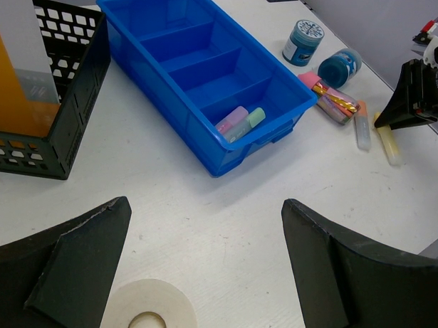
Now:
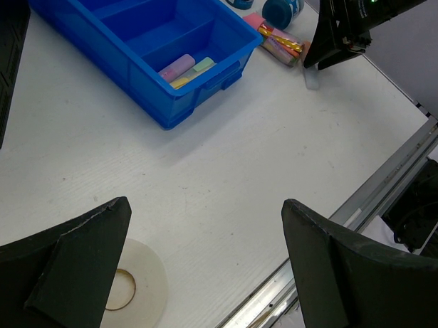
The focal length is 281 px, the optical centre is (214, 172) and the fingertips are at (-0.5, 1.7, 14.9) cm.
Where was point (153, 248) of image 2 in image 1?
[188, 295]
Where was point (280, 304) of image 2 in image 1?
out of view
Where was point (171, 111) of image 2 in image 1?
[221, 161]
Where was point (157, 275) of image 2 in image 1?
[188, 325]
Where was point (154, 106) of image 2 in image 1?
[206, 154]
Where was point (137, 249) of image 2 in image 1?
[171, 294]
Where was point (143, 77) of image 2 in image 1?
[200, 128]
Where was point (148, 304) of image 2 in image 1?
out of view
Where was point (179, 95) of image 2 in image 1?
[231, 149]
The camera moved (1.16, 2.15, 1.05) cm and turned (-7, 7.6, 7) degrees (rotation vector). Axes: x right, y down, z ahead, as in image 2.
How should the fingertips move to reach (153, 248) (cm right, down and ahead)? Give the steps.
Same point in image 1: (188, 295)
Lens distortion: small, but the shift is too small to rely on once the turn is undone
Depth ≈ 33.1 cm
Right of the camera = (x - centre x) · depth / focal length = (153 - 214) · 33.1 / 281 = -7.2 cm
Down from the camera = (y - centre y) · depth / focal length = (248 - 172) · 33.1 / 281 = 9.0 cm
Offset = (right, down, depth) - fingertips = (-7.2, 9.0, 33.1) - (-0.5, 1.7, 14.9) = (-6.7, 7.3, 18.2) cm
Between the fingers? no
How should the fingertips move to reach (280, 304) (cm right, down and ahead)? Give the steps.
Same point in image 1: out of view, so can't triangulate
Depth ≈ 34.7 cm
Right of the camera ≈ 8.2 cm
Down from the camera ≈ 16.5 cm
Offset = (right, down, depth) - fingertips = (8.2, 16.5, 34.7) - (-0.5, 1.7, 14.9) = (8.7, 14.8, 19.8) cm
Between the fingers? no
